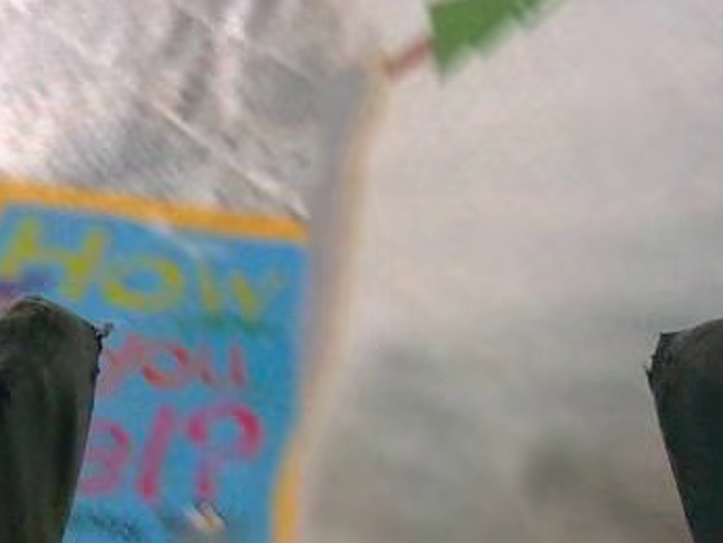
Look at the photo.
What's the range from the camera to the spot near (500, 11) (cm)? Roughly is fine. 24 centimeters.
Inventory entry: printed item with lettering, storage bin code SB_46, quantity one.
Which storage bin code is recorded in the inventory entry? The recorded storage bin code is SB_46.
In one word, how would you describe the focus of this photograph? Blurry
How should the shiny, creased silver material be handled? It should be gripped gently to avoid tearing or creasing it further.
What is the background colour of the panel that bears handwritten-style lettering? Blue
What is the depth value of the surface at (354, 429) (cm)? Roughly is fine. 19 centimeters.
Which one is more in the foreground, the surface at (159, 103) or the surface at (588, 30)? The surface at (588, 30).
